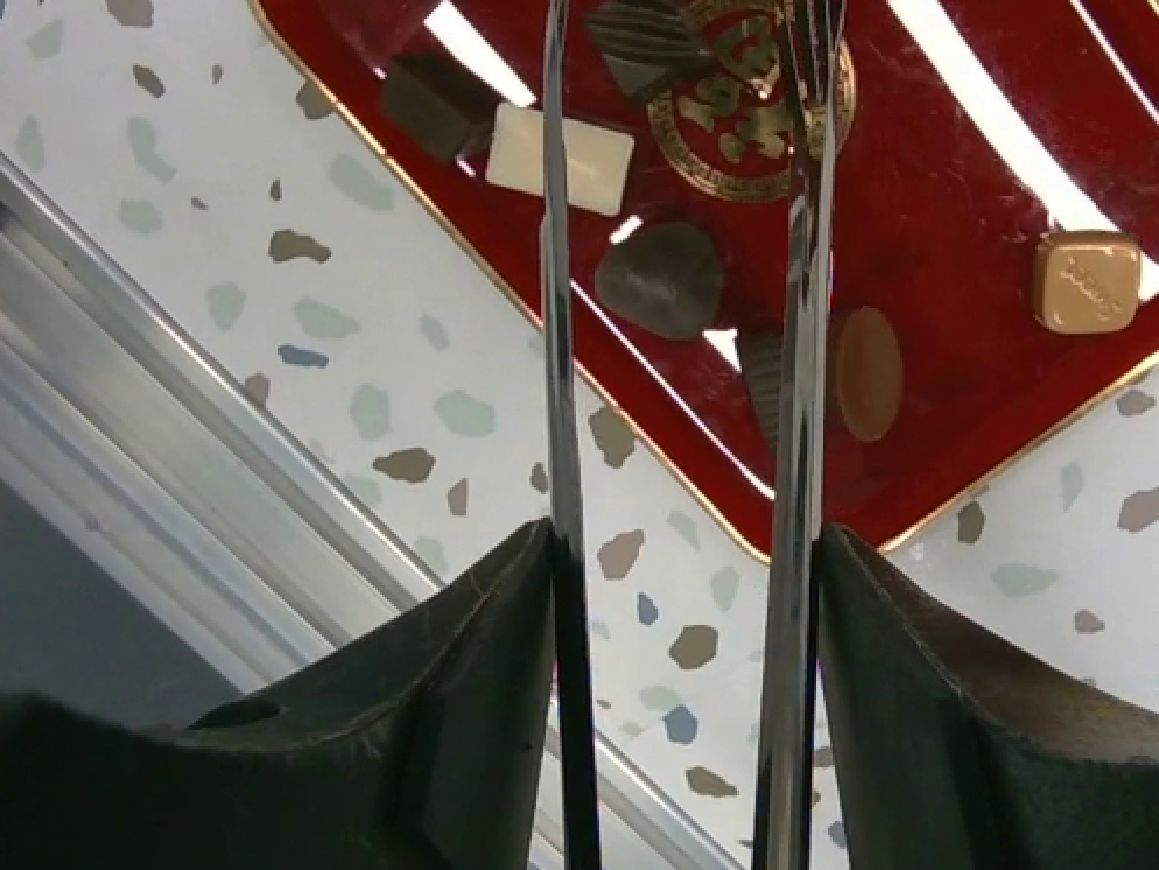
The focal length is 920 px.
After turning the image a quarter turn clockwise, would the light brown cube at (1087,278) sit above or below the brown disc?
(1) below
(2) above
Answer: 1
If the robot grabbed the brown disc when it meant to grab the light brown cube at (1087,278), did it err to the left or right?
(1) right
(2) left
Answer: 2
